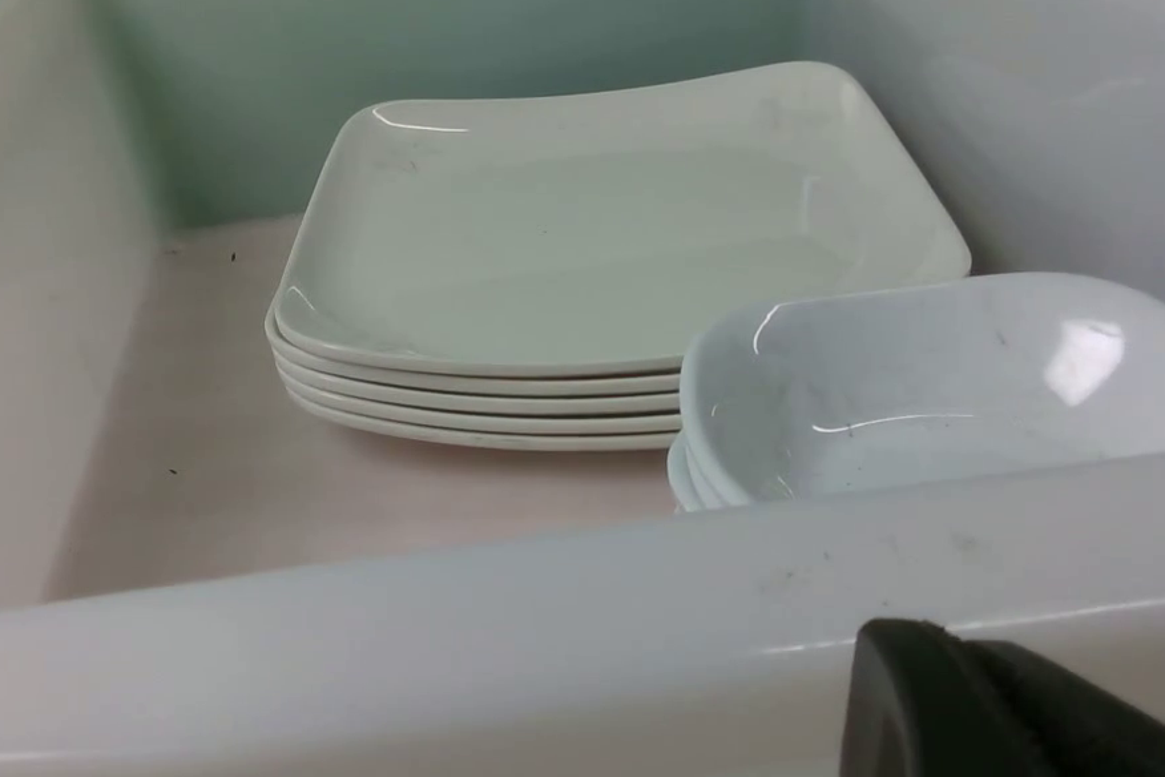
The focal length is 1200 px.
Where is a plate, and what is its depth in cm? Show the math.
Pixel: (537, 233)
Edges: (289, 261), (935, 196)
Size in pixels = √((935 − 289)² + (261 − 196)²) = 649 px
Physical size ≈ 24.6 cm
Depth = focal length × physical size ÷ size in pixels = 1200 × 24.6 ÷ 649 = 45.5 cm
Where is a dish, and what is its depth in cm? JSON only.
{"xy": [1004, 373], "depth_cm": 30.8}
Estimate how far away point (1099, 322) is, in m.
0.301
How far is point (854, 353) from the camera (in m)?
0.314
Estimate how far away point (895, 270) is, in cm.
42.9
